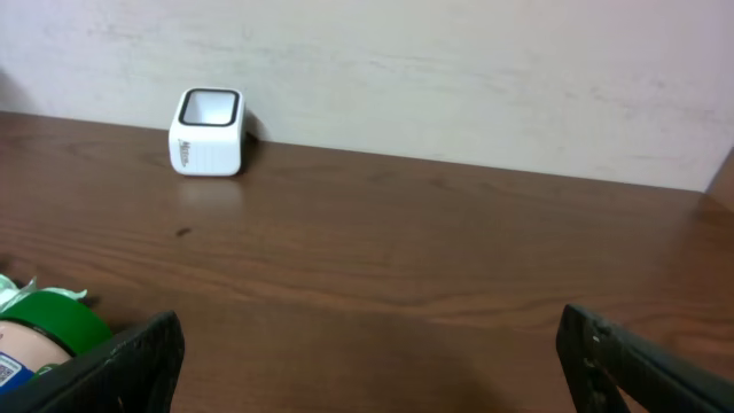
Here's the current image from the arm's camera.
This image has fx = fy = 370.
Question: Which is it for the white barcode scanner to reach the jar: farther from the camera, or closer to it?
Answer: closer

Question: Would the gripper be moving toward the white barcode scanner if it shifted to the right? Write 1 for yes and 0 for no.
Answer: 0

Question: What horizontal direction in the frame should the jar be shifted so that it lines up with the gripper?
Answer: right

Question: Up or down: where is the white barcode scanner in the image relative to the jar?
Answer: up

